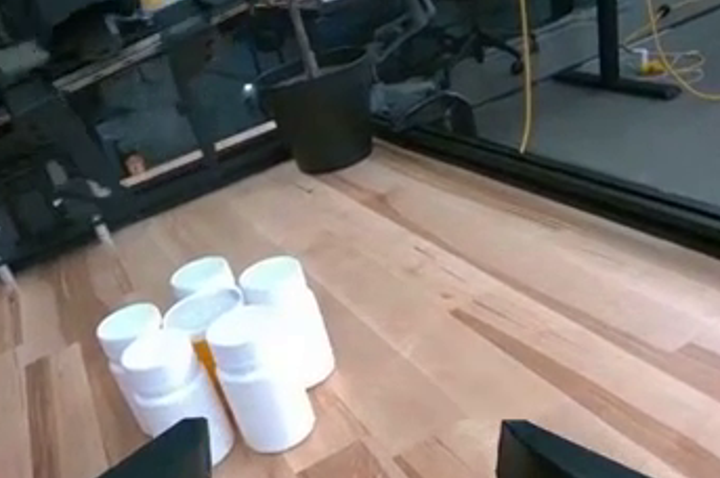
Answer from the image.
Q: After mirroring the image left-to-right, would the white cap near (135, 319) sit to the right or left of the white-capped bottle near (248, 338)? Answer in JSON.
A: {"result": "right"}
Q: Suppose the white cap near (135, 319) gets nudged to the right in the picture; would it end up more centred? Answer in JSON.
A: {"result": "yes"}
